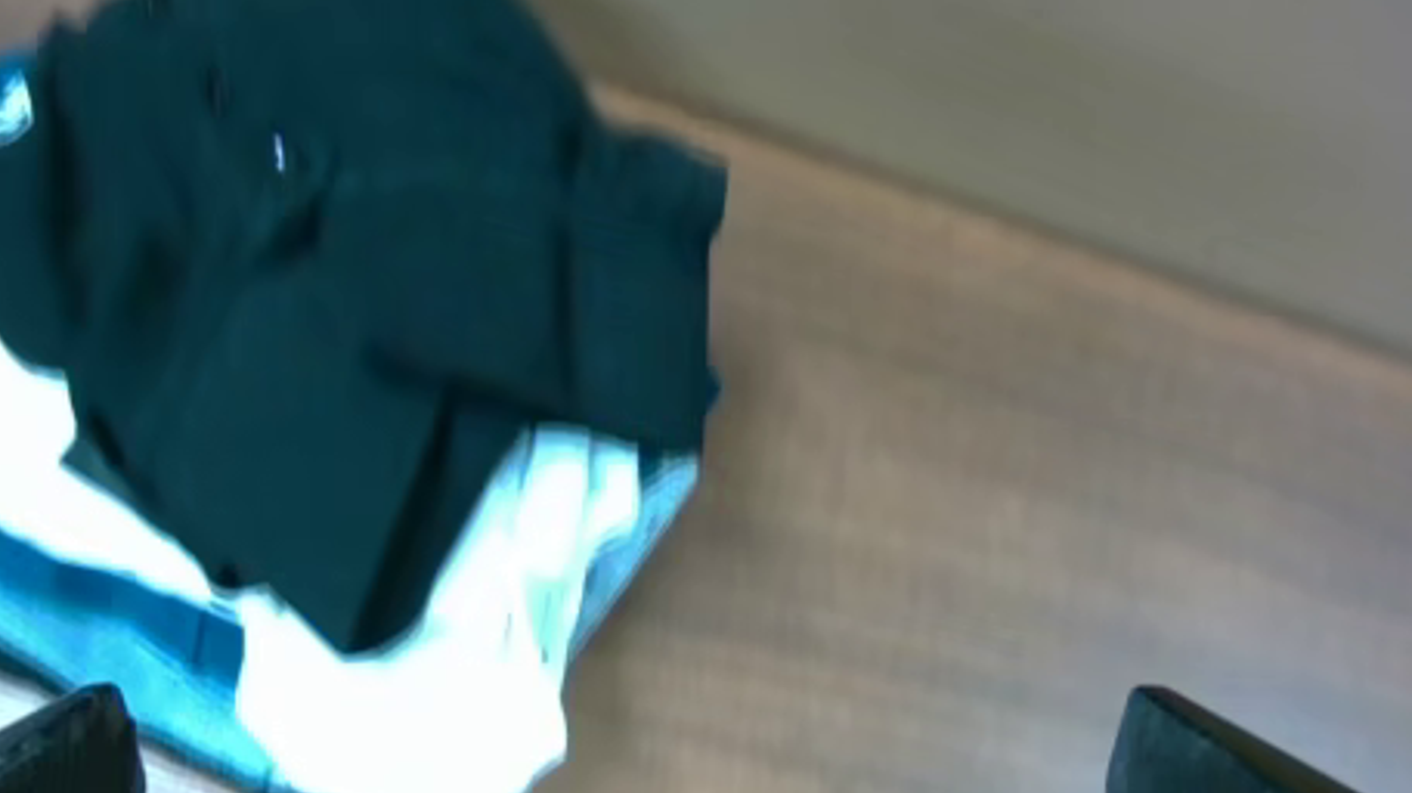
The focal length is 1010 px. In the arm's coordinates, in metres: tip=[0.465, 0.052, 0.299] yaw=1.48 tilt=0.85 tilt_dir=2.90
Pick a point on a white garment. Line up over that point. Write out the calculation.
White garment: pixel (407, 732)
Going straight down, the gripper lands at: (506, 765)
Offset right in the picture ~ -0.028 m
Offset up in the picture ~ 0.008 m
Picture right, in the arm's axes = (cos(yaw), sin(yaw)) = (cos(1.48), sin(1.48)) = (0.091, 0.996)
Picture up, in the arm's axes = (-sin(yaw), cos(yaw)) = (-0.996, 0.091)
Move = offset right * picture right + offset up * picture up = -0.028 * (0.091, 0.996) + 0.008 * (-0.996, 0.091) = (-0.011, -0.027) m
Goal = tip + move = (0.465, 0.052) + (-0.011, -0.027) = (0.454, 0.025) m
Distance to move = sqrt((-0.011)**2 + (-0.027)**2) = 0.029 m
Lined up before the move (within 0.02 m)? 0.029 >= 0.02, so no
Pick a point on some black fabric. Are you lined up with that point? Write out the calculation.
Black fabric: pixel (317, 227)
Going straight down, the gripper lands at: (506, 765)
Offset right in the picture ~ -0.060 m
Offset up in the picture ~ 0.128 m
Picture right, in the arm's axes = (cos(yaw), sin(yaw)) = (cos(1.48), sin(1.48)) = (0.091, 0.996)
Picture up, in the arm's axes = (-sin(yaw), cos(yaw)) = (-0.996, 0.091)
Move = offset right * picture right + offset up * picture up = -0.060 * (0.091, 0.996) + 0.128 * (-0.996, 0.091) = (-0.133, -0.048) m
Goal = tip + move = (0.465, 0.052) + (-0.133, -0.048) = (0.332, 0.004) m
Distance to move = sqrt((-0.133)**2 + (-0.048)**2) = 0.141 m
Lined up (within 0.02 m)? 0.141 >= 0.02, so no
